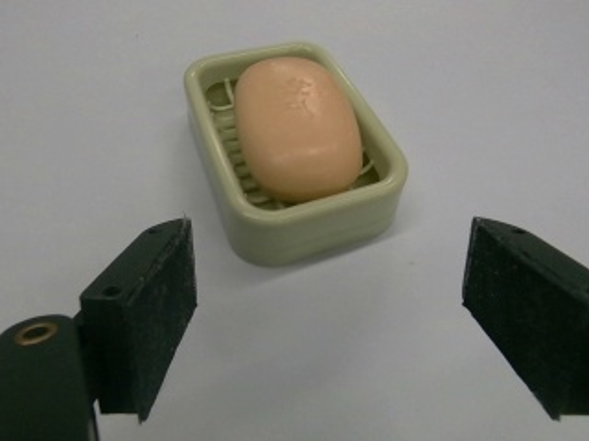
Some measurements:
From the viewpoint of this photo, the point at 398,24 is 12.1 inches away.
The vector from the point at 398,24 to the point at 254,182 has a length of 8.3 inches.
Comparing the point at 321,258 and the point at 115,63, the more distant object is the point at 115,63.
Comparing how far the point at 254,182 and the point at 398,118 are from the camera, the farther is the point at 398,118.
